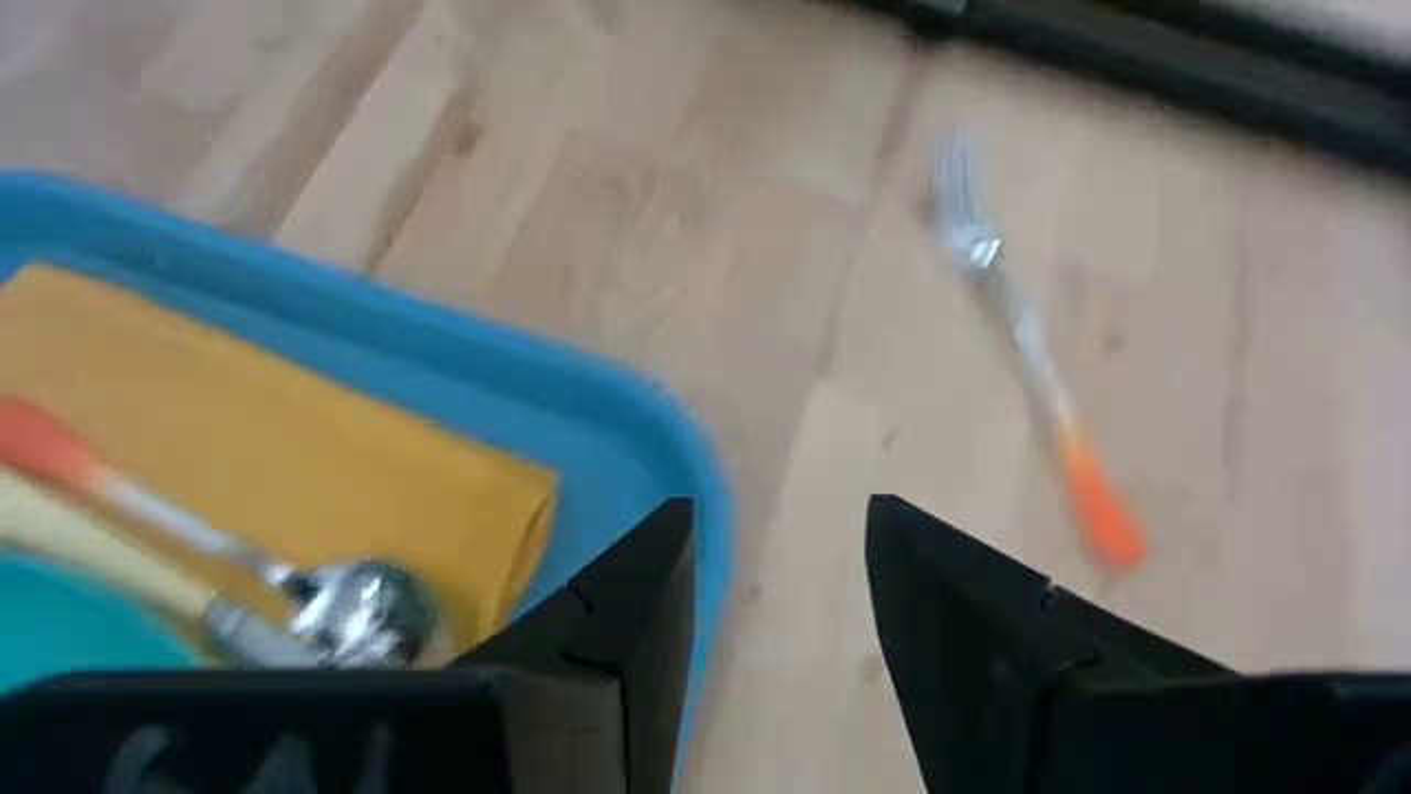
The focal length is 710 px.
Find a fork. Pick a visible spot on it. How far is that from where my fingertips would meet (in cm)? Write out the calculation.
Where the fingertips would meet: pixel (777, 521), depth ≈ 10.9 cm
Fork: pixel (1028, 347), depth ≈ 31.2 cm
Forward = object depth - fingertip depth = 31.2 - 10.9 = 20.3 cm
Right of the fingertips ≈ 13.0 cm
Down from the fingertips ≈ -4.2 cm
Total distance = sqrt(forward^2 + right^2 + down^2) = sqrt(20.3^2 + 13.0^2 + (-4.2)^2) = 24.5 cm
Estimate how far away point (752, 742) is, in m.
0.246
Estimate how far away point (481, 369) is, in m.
0.275
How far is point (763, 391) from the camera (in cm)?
29.3
